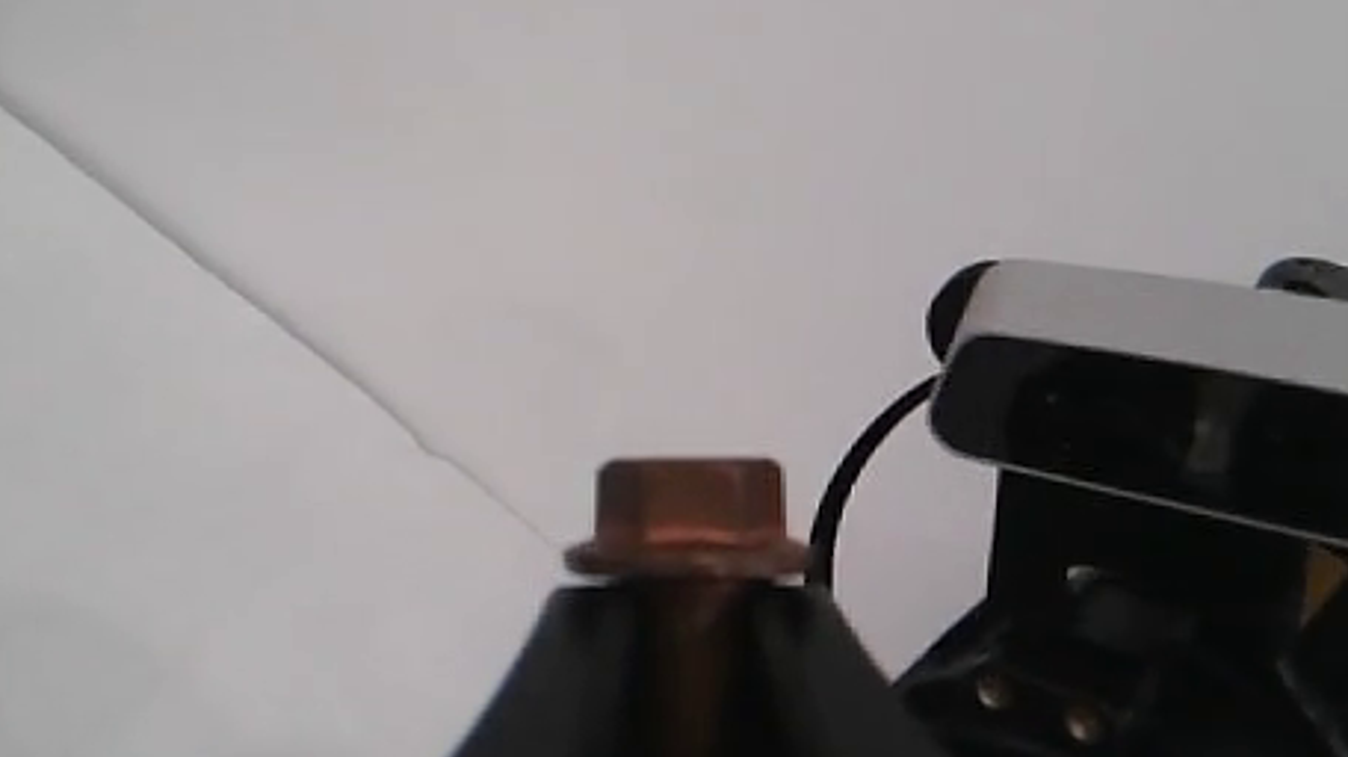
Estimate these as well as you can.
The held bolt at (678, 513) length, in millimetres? Around 15 mm, longest side.
